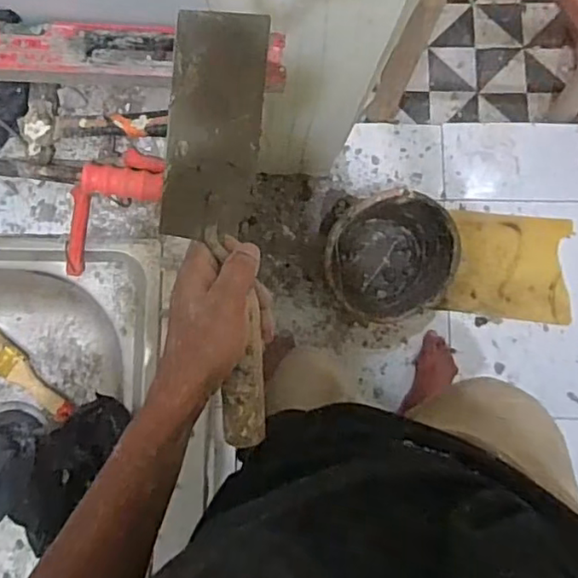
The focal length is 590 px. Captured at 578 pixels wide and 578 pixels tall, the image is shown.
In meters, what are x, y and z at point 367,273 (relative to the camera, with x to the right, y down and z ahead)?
(0.181, -0.050, 1.470)

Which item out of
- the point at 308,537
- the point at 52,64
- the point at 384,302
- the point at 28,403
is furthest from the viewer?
the point at 384,302

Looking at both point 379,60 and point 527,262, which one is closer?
point 379,60

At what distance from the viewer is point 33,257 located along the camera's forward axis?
2.060ft

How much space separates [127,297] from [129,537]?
0.254 metres

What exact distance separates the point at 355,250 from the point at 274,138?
15.53 inches

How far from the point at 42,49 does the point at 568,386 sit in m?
1.374

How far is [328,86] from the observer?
844 mm

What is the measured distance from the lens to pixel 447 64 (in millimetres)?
1606

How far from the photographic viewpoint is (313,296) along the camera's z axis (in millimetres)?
1485

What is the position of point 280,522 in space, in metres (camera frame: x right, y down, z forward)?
(-0.008, 0.142, 0.399)

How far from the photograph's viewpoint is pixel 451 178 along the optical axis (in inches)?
58.95

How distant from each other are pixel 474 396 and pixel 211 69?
24.43 inches

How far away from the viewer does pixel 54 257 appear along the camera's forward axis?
0.636m

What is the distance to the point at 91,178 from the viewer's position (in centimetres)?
56.9

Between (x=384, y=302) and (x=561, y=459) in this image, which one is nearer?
(x=561, y=459)

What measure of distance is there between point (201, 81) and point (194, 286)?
5.92 inches

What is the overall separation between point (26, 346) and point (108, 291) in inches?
7.49

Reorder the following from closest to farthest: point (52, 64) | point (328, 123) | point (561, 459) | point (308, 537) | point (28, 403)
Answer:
point (308, 537), point (52, 64), point (28, 403), point (561, 459), point (328, 123)

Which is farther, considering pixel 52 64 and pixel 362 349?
pixel 362 349

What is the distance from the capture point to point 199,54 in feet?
1.294

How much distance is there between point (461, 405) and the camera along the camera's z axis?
849 mm

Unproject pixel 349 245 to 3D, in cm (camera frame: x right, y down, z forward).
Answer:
(14.2, -11.8, 146.9)
